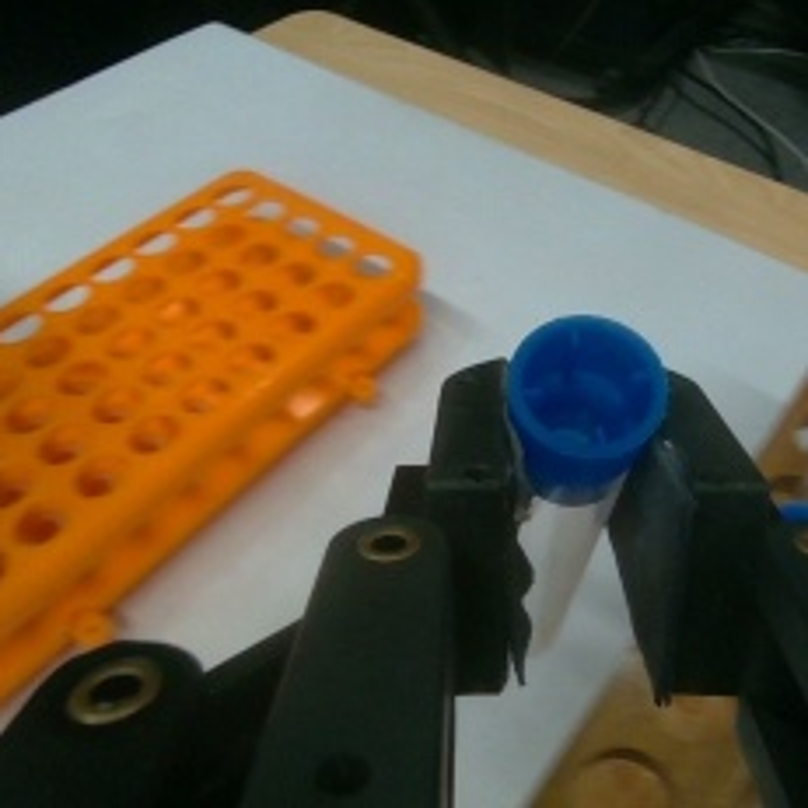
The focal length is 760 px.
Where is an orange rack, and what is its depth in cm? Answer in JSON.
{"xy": [12, 473], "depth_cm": 25.9}
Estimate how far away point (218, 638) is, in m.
0.270
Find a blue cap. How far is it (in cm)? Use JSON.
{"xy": [589, 383], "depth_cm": 9.0}
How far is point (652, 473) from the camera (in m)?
0.083
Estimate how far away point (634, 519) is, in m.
0.088
